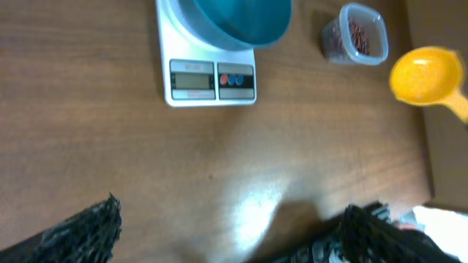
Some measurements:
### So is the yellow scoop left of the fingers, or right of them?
right

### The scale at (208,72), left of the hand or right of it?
left

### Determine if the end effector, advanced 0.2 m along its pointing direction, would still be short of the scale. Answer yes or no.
Yes.

